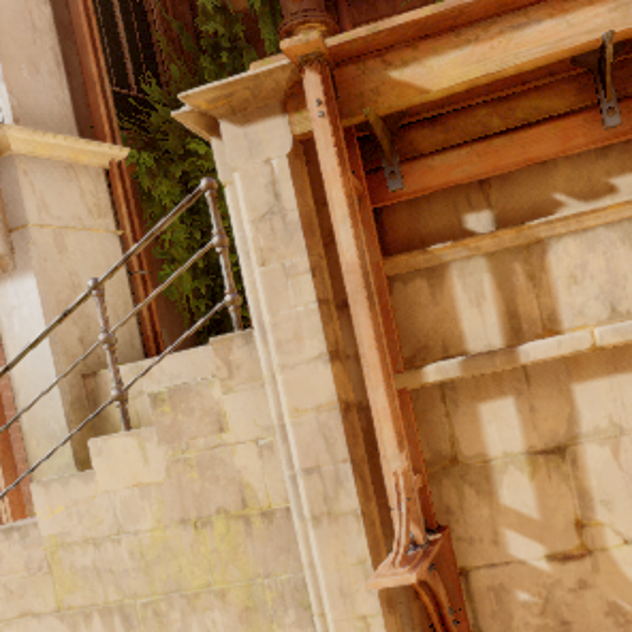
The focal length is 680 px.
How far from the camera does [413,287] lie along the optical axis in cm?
400

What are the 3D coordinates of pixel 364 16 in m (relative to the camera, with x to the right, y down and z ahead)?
(0.71, -3.82, 9.49)

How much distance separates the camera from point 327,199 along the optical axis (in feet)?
12.2

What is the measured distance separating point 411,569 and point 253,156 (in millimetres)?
2354

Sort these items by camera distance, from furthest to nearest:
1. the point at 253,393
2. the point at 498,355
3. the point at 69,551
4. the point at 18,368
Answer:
the point at 18,368, the point at 69,551, the point at 253,393, the point at 498,355

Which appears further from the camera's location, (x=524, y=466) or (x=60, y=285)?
(x=60, y=285)

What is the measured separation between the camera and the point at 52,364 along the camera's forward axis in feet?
23.9

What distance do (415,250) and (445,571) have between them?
73.6 inches

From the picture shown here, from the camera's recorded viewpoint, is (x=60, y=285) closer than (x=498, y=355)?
No

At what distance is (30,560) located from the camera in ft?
15.0

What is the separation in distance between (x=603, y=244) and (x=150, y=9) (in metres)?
8.36

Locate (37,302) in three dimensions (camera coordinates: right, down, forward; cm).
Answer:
(-270, -7, 739)

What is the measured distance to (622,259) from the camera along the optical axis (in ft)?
11.9

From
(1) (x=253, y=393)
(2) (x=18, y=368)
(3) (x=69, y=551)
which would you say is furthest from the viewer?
(2) (x=18, y=368)

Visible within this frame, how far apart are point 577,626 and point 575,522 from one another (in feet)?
1.98

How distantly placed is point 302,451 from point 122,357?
4474 mm

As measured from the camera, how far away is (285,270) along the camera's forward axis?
12.7ft

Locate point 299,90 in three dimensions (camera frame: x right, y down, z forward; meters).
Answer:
(-0.05, -1.18, 3.92)

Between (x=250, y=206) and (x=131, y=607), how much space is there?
2.58m

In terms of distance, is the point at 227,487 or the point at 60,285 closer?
the point at 227,487

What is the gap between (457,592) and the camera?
373cm

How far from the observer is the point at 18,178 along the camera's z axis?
754 cm

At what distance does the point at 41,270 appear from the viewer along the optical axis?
7432 mm
